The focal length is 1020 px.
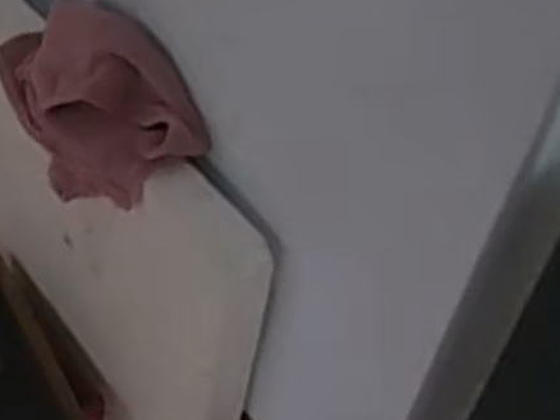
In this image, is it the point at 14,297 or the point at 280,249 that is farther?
the point at 14,297

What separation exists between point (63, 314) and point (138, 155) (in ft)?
1.638

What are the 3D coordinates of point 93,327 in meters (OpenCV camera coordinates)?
(-0.272, 0.172, 1.479)

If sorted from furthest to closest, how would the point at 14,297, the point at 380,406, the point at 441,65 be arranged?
the point at 14,297
the point at 380,406
the point at 441,65

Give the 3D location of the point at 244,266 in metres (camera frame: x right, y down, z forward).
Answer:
(-0.039, 0.061, 1.106)

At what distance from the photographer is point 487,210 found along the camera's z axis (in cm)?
86.3

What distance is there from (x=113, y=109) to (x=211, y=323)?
0.269 m

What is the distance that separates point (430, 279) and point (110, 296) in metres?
0.550

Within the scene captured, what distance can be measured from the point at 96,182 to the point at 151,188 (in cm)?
7.3

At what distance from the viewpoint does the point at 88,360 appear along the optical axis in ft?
5.261

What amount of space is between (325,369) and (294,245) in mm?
151

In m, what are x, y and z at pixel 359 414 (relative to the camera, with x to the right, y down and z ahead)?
(0.085, 0.225, 1.169)

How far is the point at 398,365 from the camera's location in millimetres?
1061

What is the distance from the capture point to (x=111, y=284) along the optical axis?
135.0 centimetres

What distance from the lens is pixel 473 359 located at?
3.192 feet

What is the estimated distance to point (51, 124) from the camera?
47.51 inches

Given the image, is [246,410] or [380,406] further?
[246,410]

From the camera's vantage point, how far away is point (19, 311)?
5.414 feet

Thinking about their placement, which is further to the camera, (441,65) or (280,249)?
(280,249)

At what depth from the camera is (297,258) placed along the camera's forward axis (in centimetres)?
115.9

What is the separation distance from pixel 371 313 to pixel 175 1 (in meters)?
0.434

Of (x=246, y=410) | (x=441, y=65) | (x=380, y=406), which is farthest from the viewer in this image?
(x=246, y=410)

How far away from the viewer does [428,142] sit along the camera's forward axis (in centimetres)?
92.1
